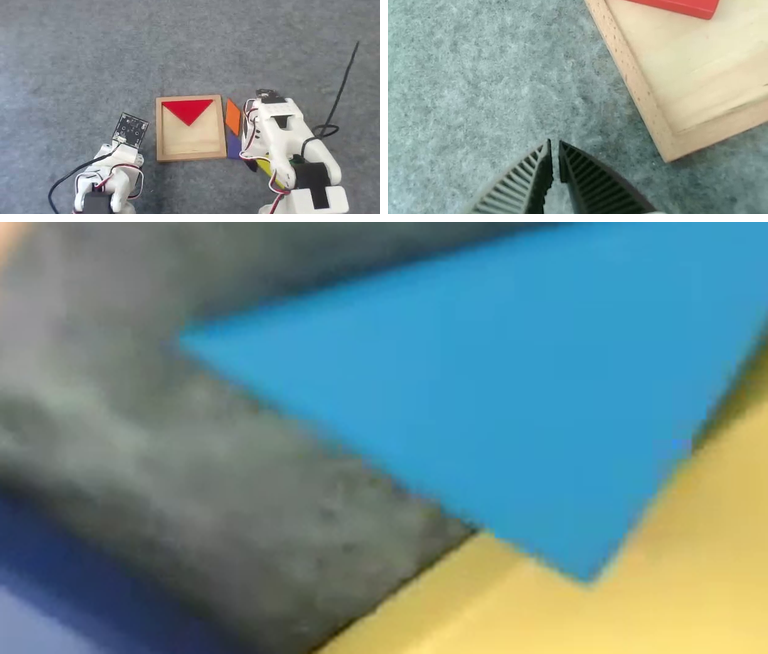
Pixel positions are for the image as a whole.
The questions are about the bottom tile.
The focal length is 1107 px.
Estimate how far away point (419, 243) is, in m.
0.079
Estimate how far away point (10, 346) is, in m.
0.085
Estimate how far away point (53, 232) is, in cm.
7.9
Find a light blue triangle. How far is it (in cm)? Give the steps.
Location: (550, 373)
Edge pixels: (528, 232), (616, 548)
Apparent size = √((616 - 528)² + (548 - 232)²) = 328 px
Actual size ≈ 2.5 cm
Depth = focal length · actual size / apparent size = 1107 · 2.5 / 328 = 8.4 cm
